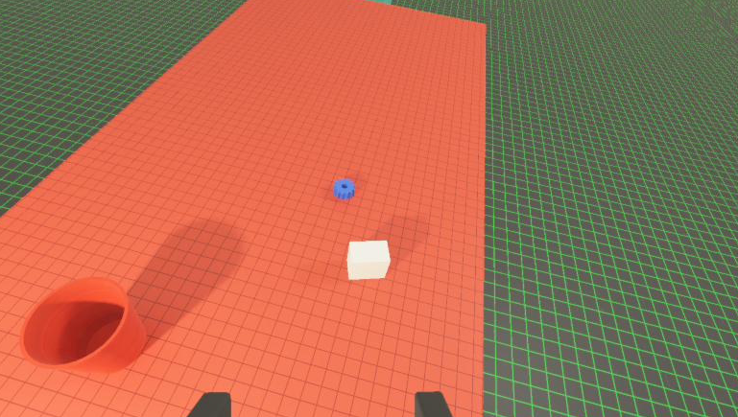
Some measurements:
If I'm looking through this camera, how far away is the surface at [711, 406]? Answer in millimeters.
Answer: About 1043 mm
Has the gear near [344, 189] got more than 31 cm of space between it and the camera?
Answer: Yes
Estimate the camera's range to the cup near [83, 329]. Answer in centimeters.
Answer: About 33.8 cm
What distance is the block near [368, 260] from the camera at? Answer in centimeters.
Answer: About 40.4 cm
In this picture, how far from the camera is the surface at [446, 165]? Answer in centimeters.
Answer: About 59.0 cm
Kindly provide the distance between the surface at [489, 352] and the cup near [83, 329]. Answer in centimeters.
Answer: About 102.8 cm
